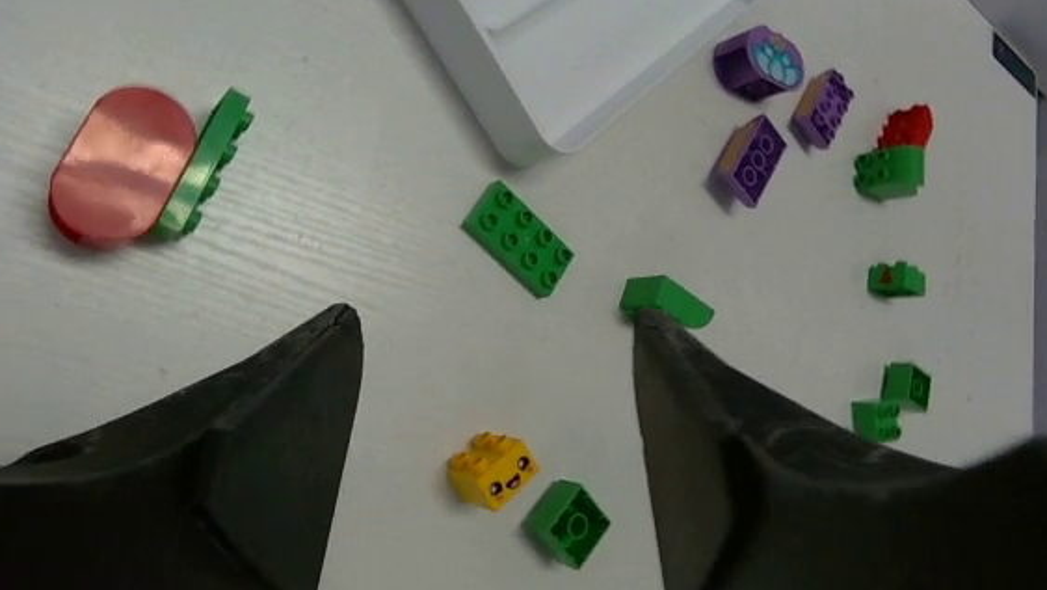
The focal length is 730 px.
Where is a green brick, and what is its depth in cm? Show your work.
Location: (568, 522)
Opposite edges: (545, 553), (588, 493)
Span in pixels = √((588 − 545)² + (553 − 493)²) = 74 px
Actual span ≈ 3.8 cm
Distance from the camera = focal length × actual span ÷ span in pixels = 730 × 3.8 ÷ 74 = 37.5 cm
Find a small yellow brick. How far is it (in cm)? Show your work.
Location: (495, 469)
Opposite edges: (460, 497), (522, 441)
Span in pixels = √((522 − 460)² + (497 − 441)²) = 84 px
Actual span ≈ 4.2 cm
Distance from the camera = focal length × actual span ÷ span in pixels = 730 × 4.2 ÷ 84 = 36.5 cm
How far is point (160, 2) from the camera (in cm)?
31.6
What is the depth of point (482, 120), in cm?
39.3
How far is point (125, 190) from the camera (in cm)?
27.6
